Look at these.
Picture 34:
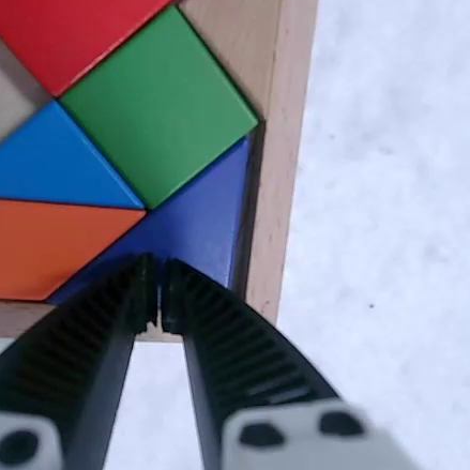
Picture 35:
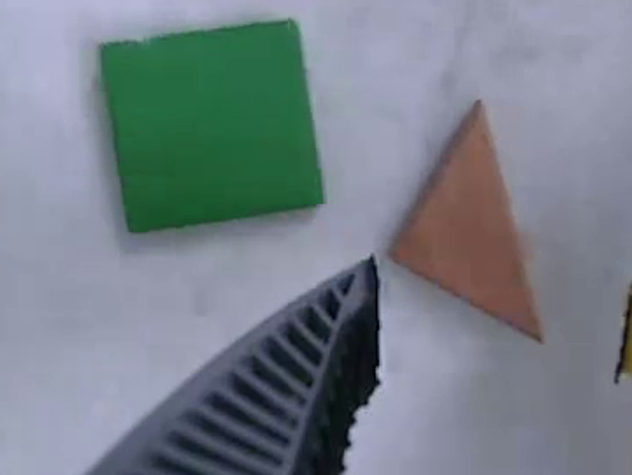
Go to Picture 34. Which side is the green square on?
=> left
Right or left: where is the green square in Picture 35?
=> left
